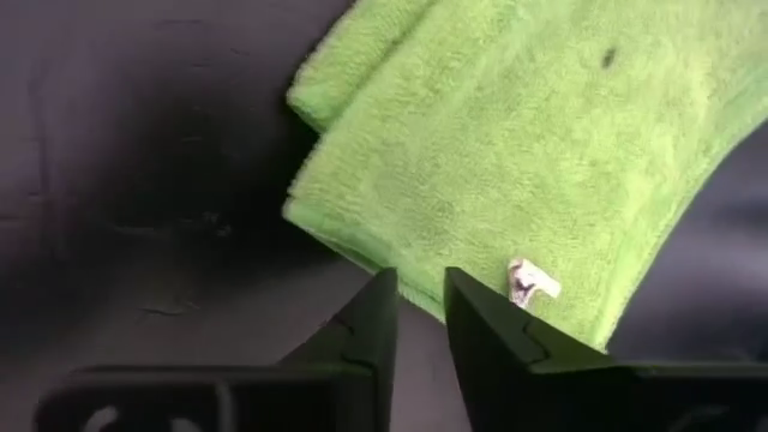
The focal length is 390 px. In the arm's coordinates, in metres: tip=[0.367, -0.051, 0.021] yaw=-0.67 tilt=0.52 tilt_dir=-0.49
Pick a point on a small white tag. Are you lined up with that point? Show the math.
Small white tag: at (527, 285)
Spot straight below the gripper: (390, 265)
Offset right in the image ≈ 0.055 m
Offset up in the image ≈ -0.015 m
Image right, in the arm's axes = (cos(yaw), sin(yaw)) = (cos(-0.67), sin(-0.67)) = (0.784, -0.621)
Image up, in the arm's axes = (-sin(yaw), cos(yaw)) = (0.621, 0.784)
Move = offset right × image right + offset up × image up = 0.055 × (0.784, -0.621) + (-0.015) × (0.621, 0.784) = (0.034, -0.046) m
Goal = tip + move = (0.367, -0.051) + (0.034, -0.046) = (0.401, -0.097) m
Distance to move = √(0.034² + (-0.046)²) = 0.057 m
Lined up (within 0.02 m)? 0.057 ≥ 0.02, so no
